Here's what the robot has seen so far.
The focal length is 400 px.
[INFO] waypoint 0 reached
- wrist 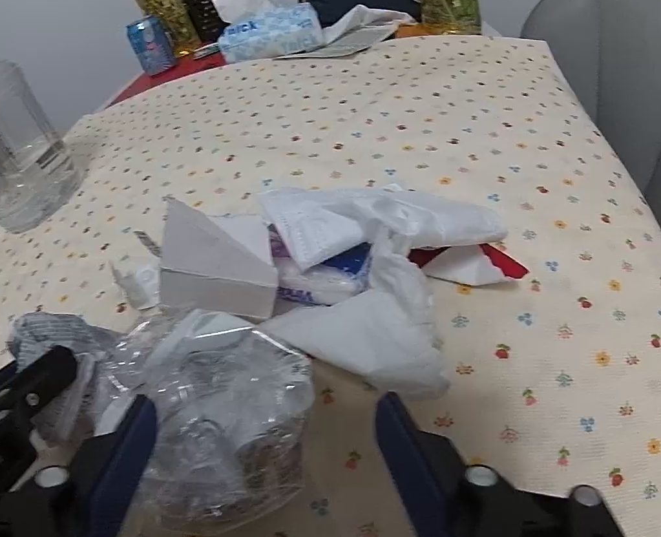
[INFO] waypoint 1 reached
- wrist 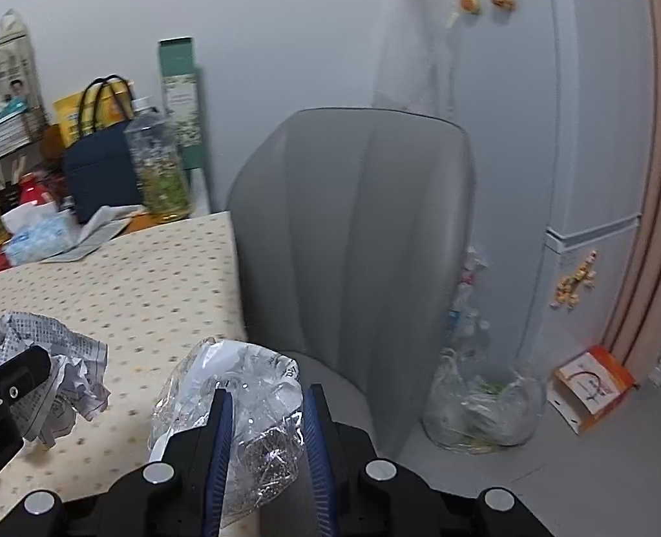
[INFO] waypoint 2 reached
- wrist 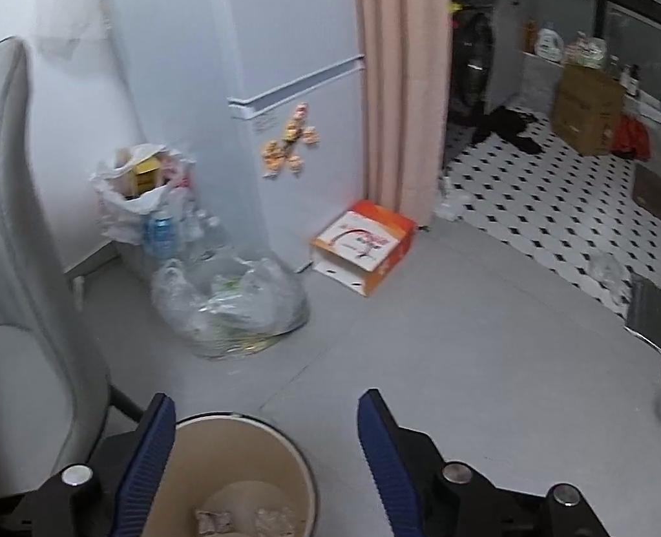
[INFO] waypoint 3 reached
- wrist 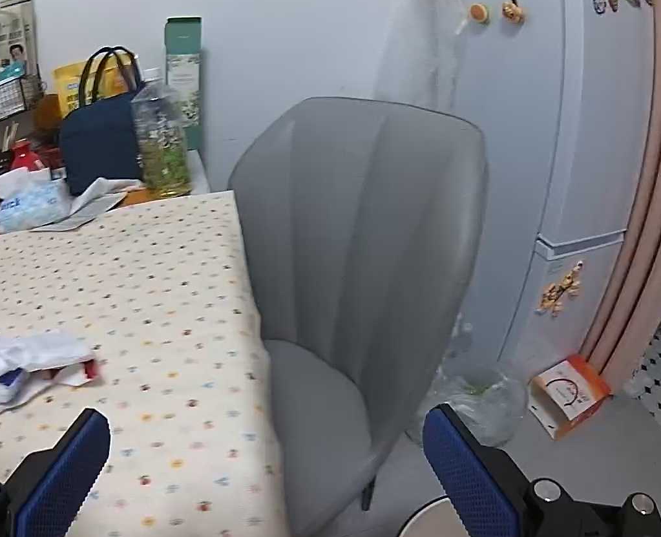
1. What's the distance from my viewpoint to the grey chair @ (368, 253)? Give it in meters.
0.626 metres
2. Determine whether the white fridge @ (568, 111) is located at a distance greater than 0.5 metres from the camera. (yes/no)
yes
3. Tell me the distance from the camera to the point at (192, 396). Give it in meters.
0.282 metres
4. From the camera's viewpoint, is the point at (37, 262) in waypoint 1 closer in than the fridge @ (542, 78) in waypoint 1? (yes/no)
yes
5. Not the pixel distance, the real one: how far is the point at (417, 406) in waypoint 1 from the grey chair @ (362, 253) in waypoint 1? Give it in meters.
0.249 metres
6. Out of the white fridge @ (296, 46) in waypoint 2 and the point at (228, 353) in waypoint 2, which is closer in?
the white fridge @ (296, 46) in waypoint 2
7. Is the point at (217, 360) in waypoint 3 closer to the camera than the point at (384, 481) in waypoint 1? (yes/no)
no
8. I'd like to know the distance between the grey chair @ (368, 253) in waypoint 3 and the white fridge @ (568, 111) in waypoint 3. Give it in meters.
0.589 metres
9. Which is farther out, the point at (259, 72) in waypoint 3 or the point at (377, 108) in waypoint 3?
the point at (259, 72) in waypoint 3
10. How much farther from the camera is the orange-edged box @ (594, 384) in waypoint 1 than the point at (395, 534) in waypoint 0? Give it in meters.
0.896 metres
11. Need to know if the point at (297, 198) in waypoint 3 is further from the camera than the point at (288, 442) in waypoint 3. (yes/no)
yes
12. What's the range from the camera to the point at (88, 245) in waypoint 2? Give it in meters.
1.192 metres
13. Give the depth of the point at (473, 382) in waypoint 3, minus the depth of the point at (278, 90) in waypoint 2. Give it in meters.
0.204 metres
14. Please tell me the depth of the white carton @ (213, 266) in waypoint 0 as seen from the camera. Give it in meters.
0.149 metres
